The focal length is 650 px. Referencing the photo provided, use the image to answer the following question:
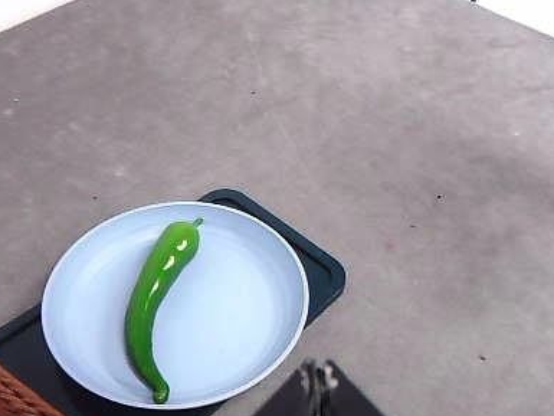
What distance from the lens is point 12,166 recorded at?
2.121 ft

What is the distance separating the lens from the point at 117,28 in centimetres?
82.4

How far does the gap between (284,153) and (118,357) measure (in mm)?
280

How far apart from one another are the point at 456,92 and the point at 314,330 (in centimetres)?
38.8

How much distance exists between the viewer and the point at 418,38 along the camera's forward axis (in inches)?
33.64

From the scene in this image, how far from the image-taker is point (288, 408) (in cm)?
10.5

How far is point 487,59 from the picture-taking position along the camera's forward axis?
0.828 meters

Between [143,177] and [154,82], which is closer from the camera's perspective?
[143,177]

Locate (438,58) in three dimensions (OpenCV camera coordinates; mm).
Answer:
(202, -188, 824)

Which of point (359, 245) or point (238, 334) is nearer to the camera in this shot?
point (238, 334)

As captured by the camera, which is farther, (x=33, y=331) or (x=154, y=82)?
(x=154, y=82)

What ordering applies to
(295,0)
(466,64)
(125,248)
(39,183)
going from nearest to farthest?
1. (125,248)
2. (39,183)
3. (466,64)
4. (295,0)

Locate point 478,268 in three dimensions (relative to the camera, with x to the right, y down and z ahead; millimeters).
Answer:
(183, 55, 582)

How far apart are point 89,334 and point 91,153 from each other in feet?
0.719

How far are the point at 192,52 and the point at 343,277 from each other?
37.6 cm

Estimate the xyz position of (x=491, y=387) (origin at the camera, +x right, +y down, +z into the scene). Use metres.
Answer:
(0.167, 0.140, 0.494)

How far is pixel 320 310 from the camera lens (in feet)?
1.762

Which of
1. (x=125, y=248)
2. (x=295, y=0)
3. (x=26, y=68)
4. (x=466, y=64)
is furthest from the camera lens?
(x=295, y=0)

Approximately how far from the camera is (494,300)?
0.557 meters

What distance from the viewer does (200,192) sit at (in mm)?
636

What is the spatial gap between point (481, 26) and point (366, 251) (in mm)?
449

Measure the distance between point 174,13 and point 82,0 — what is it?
0.383 ft

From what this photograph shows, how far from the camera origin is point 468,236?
2.001ft
